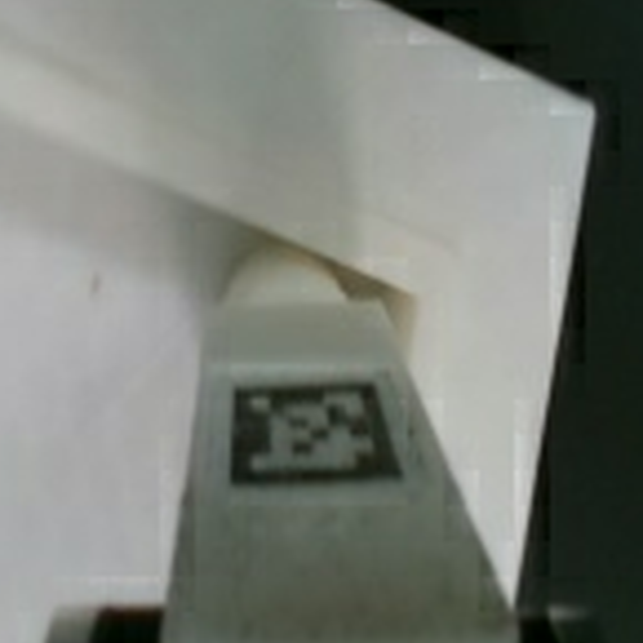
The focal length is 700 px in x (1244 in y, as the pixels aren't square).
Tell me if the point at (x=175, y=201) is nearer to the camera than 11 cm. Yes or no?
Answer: No.
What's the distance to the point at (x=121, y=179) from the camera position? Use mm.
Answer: 144 mm.
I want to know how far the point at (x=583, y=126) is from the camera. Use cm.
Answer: Maybe 12.9 cm.
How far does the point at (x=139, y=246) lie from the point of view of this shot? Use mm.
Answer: The depth is 146 mm.
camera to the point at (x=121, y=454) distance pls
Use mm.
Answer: It's about 151 mm away.
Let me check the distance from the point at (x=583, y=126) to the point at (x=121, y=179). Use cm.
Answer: I'd say 9.0 cm.
